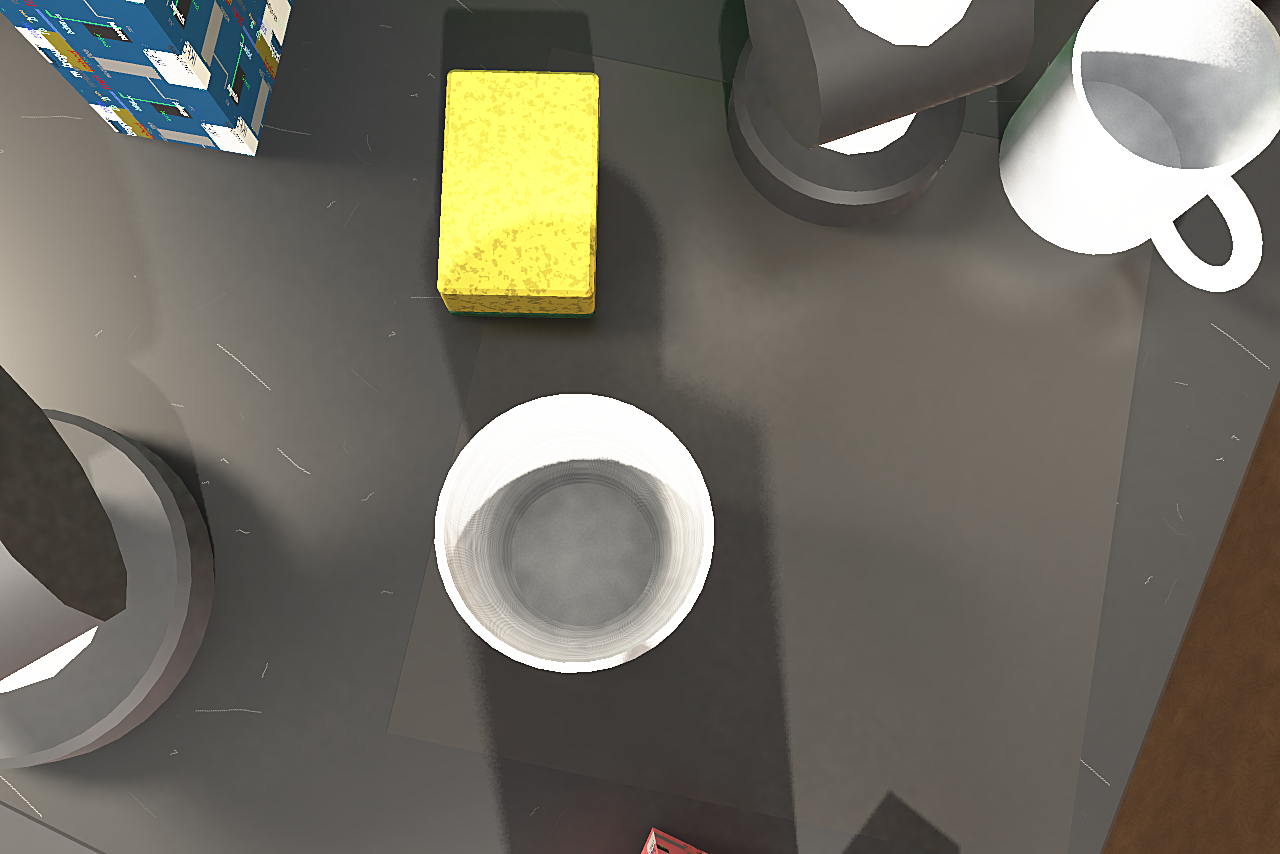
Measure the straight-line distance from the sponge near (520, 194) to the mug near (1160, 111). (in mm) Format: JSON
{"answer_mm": 280}
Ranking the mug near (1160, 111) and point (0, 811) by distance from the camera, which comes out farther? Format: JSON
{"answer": "point (0, 811)"}
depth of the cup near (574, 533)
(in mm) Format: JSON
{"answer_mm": 500}
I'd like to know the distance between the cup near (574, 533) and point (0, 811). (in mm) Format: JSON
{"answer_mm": 940}
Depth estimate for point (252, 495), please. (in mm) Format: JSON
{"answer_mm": 505}
